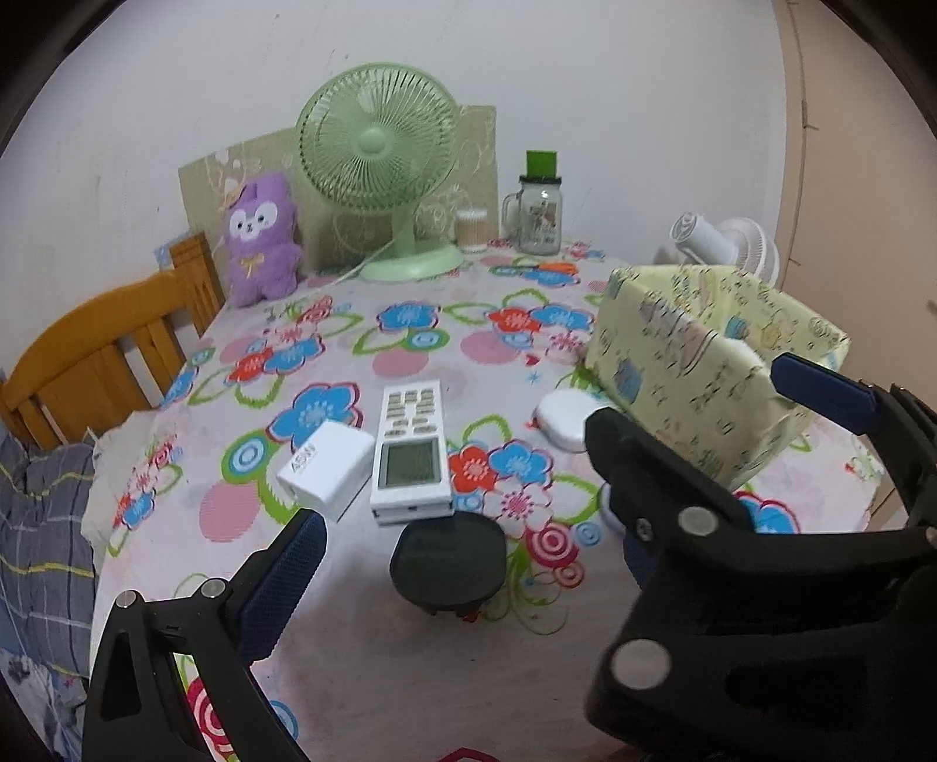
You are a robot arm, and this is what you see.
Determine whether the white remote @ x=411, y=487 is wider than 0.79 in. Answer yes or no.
Yes.
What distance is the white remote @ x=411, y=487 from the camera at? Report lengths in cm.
Approx. 18.6 cm.
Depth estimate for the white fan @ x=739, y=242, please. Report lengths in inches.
Approx. 23.9 in.
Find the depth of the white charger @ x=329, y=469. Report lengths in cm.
Approx. 20.1 cm.
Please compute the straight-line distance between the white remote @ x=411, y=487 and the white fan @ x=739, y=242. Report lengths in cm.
Approx. 89.7 cm.
